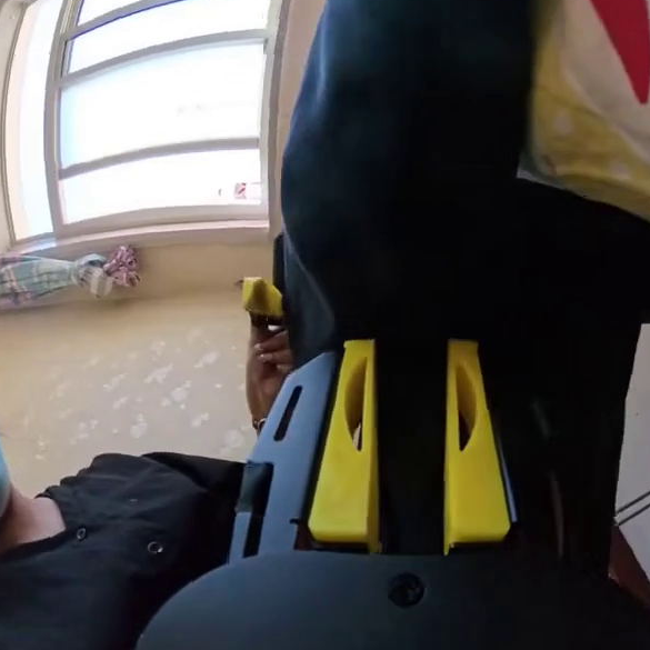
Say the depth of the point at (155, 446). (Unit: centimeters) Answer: 100.5 cm
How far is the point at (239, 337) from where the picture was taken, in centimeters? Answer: 154.1 cm
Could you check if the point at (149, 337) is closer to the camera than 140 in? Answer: yes
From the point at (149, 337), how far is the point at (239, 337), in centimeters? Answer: 54.1 cm
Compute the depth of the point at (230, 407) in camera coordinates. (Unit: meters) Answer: 1.156 m
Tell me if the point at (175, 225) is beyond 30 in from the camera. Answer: yes
